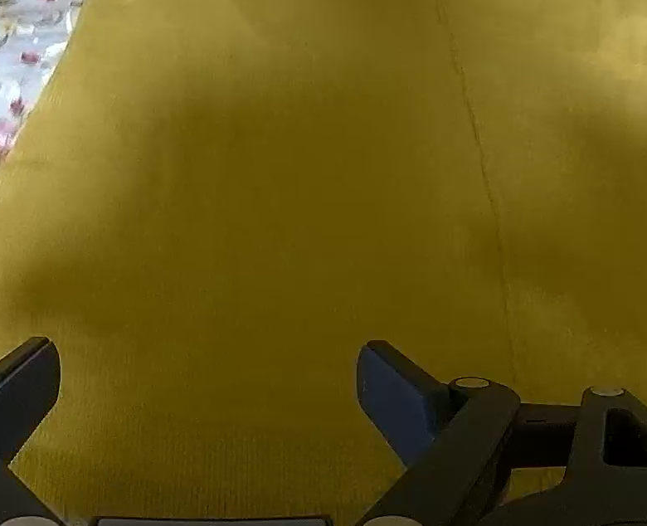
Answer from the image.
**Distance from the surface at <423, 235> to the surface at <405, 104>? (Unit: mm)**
73 mm

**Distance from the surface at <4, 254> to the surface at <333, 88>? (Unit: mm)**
165 mm

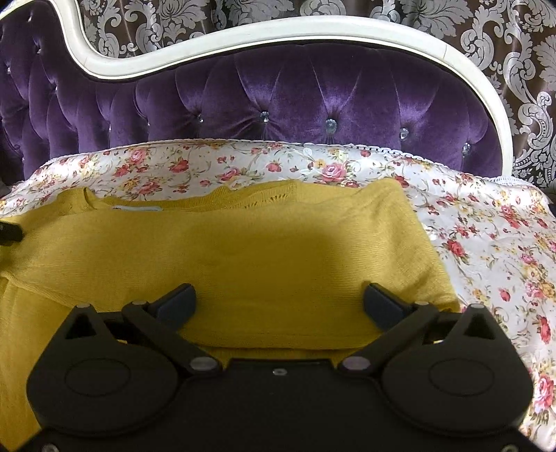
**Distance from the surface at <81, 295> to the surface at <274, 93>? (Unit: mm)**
297 mm

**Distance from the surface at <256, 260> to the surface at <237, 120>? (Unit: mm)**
232 mm

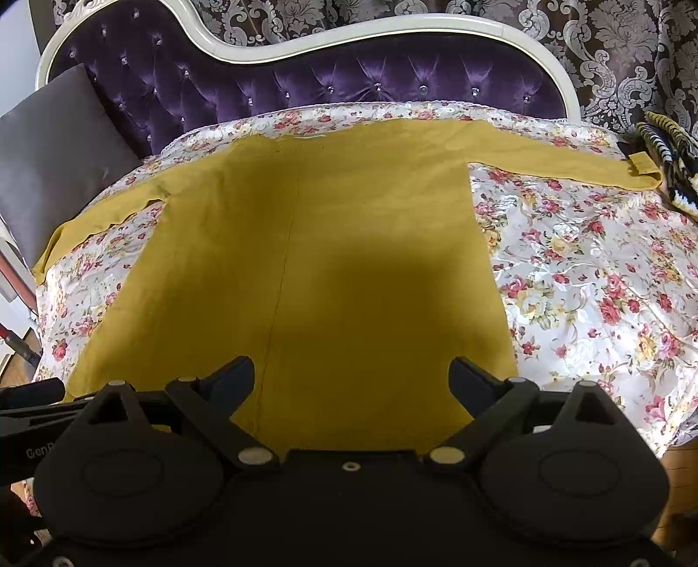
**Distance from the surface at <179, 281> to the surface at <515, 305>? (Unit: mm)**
319 mm

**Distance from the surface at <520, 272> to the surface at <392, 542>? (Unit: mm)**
277 mm

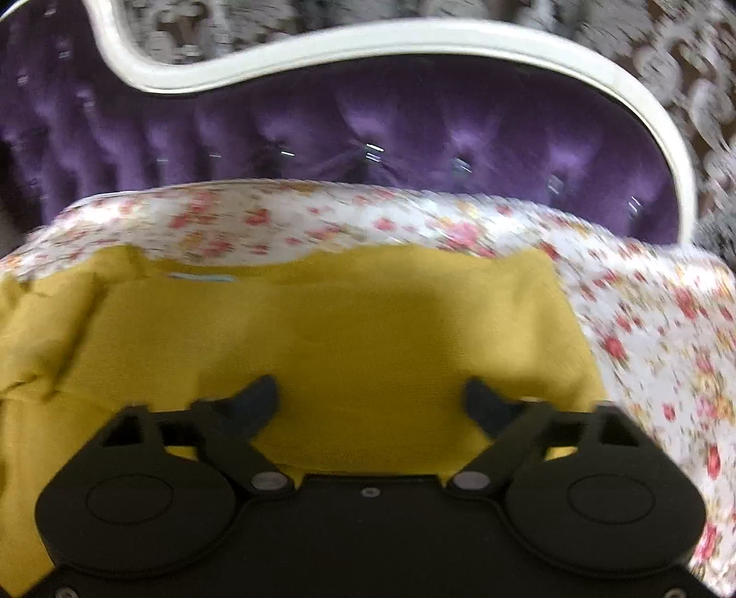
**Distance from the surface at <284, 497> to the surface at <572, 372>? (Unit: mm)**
139 mm

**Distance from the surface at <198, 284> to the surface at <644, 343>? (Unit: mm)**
315 mm

